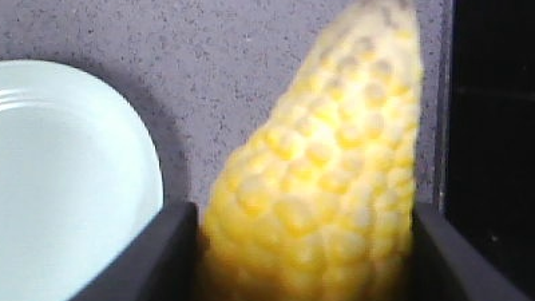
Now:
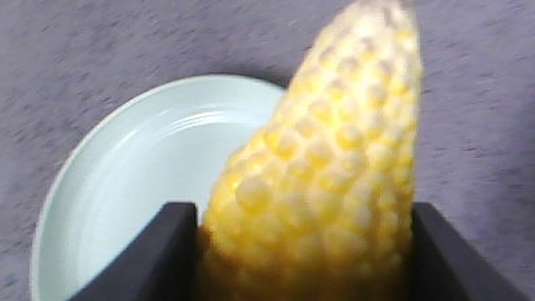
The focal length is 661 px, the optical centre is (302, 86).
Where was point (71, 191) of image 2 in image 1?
out of view
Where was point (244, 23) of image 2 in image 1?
[27, 16]
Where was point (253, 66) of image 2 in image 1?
[40, 53]
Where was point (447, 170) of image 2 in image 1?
[227, 117]
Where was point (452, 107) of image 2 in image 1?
[227, 65]
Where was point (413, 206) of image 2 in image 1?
on the gripper
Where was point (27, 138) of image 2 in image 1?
out of view
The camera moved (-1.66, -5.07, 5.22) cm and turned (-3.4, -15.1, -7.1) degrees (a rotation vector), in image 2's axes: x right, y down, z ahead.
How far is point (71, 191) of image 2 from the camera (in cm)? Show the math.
Same point in image 1: out of view, so can't triangulate
Depth by eye ≈ 39.3 cm
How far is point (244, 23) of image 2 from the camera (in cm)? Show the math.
Same point in image 1: (27, 16)
Lens distortion: small
Corrected for the turn = (27, 16) rotated by (3.4, 15.1, 7.1) degrees = (225, -39)
Disparity in y = -39 - 23 = -62 px
Pixels from centre = -39 - 86 = -125 px
Depth = (focal length · move down - pixels from centre · move ahead) / disparity = (661 · (-5.07) - (-125) · 5.22) / (-62) = (-3351.27 - (-652.5)) / (-62) = -2698.77 / (-62) = 43.5 cm
